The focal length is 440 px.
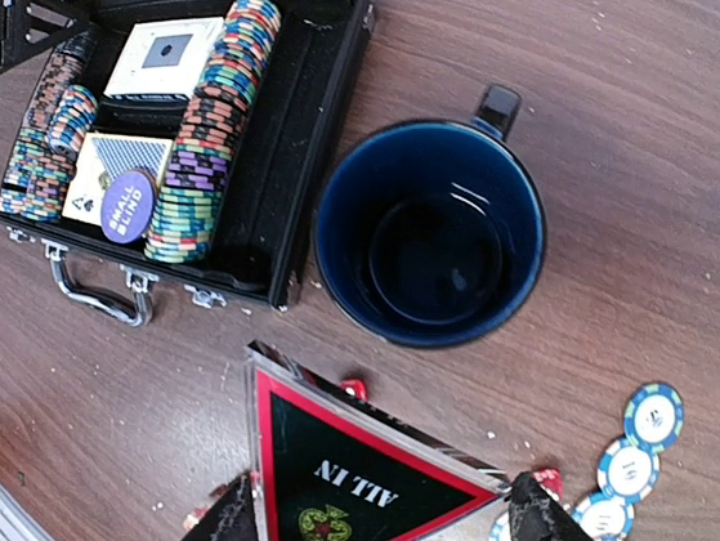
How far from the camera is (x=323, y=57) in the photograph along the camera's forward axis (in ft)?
0.864

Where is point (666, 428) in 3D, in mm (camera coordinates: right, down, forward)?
(175, 91, 196)

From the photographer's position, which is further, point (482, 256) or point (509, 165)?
point (482, 256)

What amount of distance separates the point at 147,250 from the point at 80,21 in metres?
0.220

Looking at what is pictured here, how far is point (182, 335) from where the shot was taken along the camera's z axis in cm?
26.9

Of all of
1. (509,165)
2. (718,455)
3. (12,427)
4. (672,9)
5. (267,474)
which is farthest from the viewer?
(12,427)

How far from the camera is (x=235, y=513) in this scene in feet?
0.243

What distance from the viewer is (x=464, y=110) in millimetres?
247

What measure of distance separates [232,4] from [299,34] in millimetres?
54

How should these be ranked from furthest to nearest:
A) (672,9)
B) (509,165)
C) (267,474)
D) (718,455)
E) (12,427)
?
(12,427) > (672,9) > (718,455) > (509,165) > (267,474)

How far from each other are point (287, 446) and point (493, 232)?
0.174m

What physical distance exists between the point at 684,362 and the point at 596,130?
149 mm

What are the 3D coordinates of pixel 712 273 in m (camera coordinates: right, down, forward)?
(0.212, 0.002, 0.203)

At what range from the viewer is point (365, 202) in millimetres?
208

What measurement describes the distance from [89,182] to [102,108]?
0.069 meters

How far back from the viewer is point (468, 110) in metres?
0.247

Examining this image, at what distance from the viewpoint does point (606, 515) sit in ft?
0.642

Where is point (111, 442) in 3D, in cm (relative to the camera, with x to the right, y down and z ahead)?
(-18.7, 12.8, 27.4)

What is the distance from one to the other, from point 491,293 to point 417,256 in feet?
0.145

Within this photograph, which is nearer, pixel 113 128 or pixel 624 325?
pixel 624 325

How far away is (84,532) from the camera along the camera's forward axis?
0.273m

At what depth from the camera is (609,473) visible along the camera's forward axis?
199 millimetres

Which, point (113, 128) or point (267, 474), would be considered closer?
point (267, 474)
